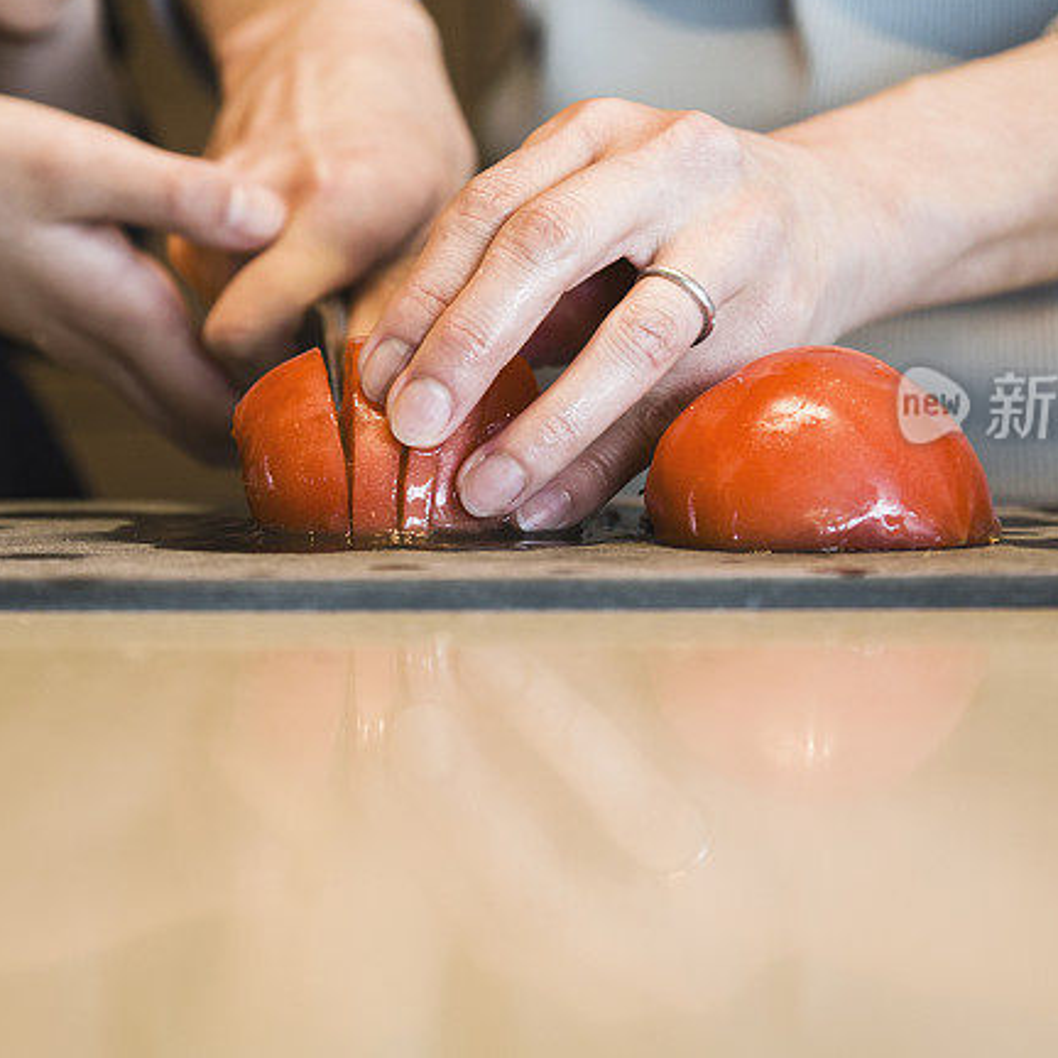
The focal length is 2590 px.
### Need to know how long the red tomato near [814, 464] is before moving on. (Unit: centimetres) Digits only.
7.6

